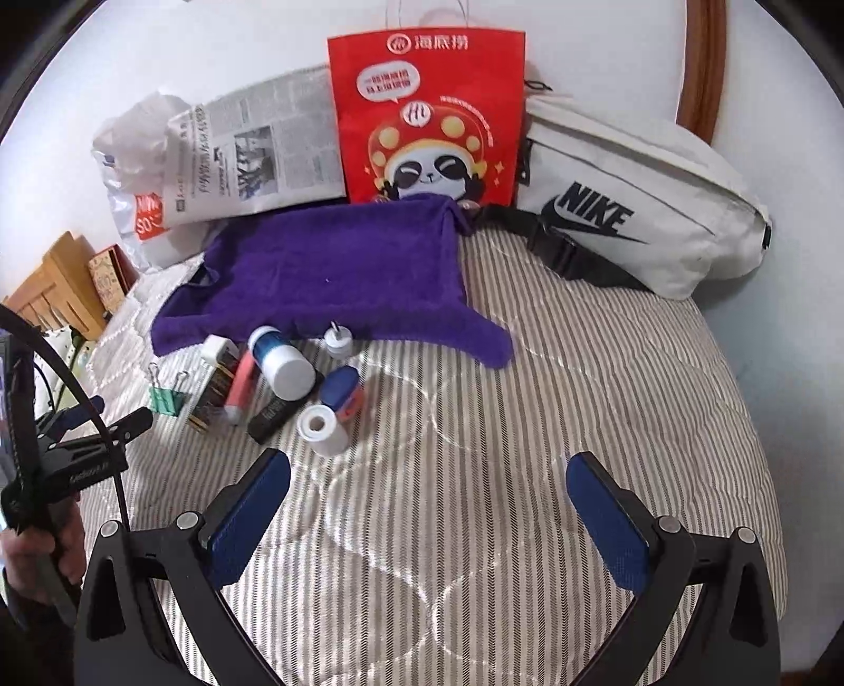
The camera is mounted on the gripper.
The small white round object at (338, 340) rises 3 cm from the bed.
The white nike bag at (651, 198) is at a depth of 26 cm.
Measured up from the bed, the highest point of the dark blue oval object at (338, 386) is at 3 cm.
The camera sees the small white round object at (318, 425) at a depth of 22 cm.
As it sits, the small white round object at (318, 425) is 3 cm tall.
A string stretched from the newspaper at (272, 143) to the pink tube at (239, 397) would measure 34 cm.
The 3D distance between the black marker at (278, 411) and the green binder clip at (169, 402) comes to 13 cm.
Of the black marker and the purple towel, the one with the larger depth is the purple towel.
